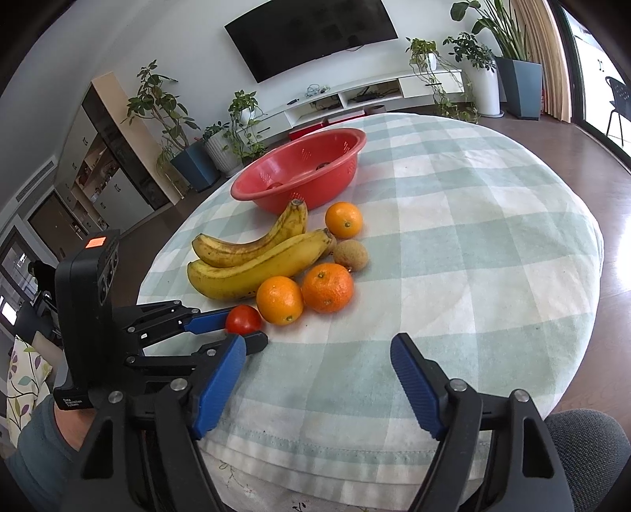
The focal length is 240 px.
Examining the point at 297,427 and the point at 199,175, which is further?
the point at 199,175

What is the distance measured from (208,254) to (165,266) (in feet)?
0.674

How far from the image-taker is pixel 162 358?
5.25 inches

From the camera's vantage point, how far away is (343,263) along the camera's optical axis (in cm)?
19.5

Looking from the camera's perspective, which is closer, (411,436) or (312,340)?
(411,436)

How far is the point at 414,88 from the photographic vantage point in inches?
51.73

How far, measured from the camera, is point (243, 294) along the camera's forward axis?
0.215 m

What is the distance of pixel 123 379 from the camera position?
106mm

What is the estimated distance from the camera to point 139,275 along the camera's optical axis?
5.959 ft

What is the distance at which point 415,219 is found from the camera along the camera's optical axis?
0.216 m

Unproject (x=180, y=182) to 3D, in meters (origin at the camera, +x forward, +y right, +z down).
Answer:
(2.605, -1.759, -1.169)

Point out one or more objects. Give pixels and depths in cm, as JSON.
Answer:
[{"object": "round table", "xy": [474, 235], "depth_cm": 17.5}]

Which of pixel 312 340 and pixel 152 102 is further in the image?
pixel 152 102

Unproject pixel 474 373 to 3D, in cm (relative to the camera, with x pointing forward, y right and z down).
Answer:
(11.2, 9.4, 5.9)

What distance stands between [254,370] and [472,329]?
16.1 centimetres

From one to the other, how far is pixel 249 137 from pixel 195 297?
2.111 m

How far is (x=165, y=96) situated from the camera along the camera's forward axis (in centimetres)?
167.2

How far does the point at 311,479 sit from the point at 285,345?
0.105m
